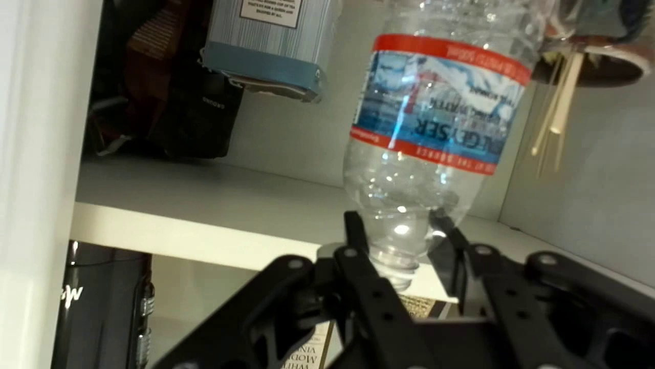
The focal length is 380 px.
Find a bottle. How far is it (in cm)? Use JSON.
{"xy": [456, 55], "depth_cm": 12.5}
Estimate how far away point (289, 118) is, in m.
0.412
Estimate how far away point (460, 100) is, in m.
0.129
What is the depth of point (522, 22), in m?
0.123
